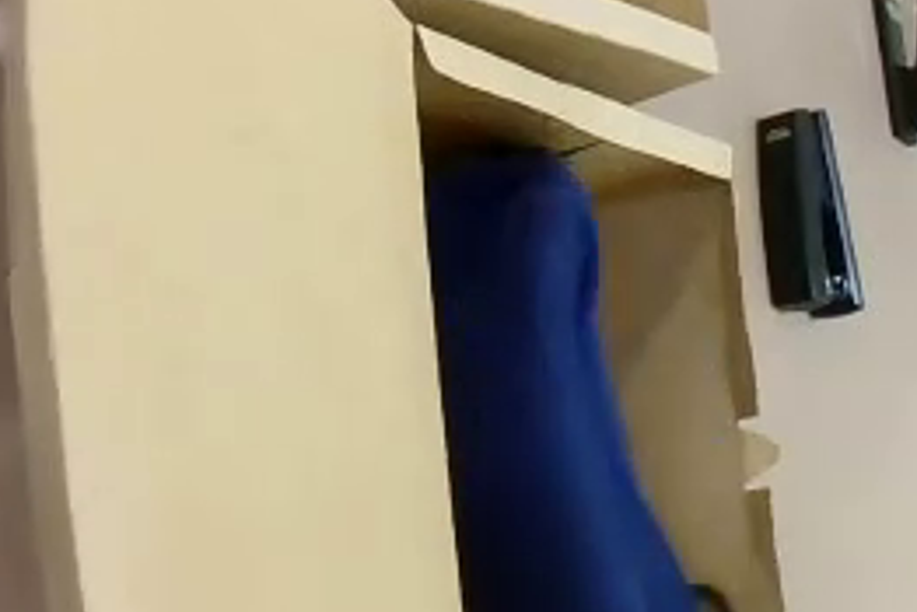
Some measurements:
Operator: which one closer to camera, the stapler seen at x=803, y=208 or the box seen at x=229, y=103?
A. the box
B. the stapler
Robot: A
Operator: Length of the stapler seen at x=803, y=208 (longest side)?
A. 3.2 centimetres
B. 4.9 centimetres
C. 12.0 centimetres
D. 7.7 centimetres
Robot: C
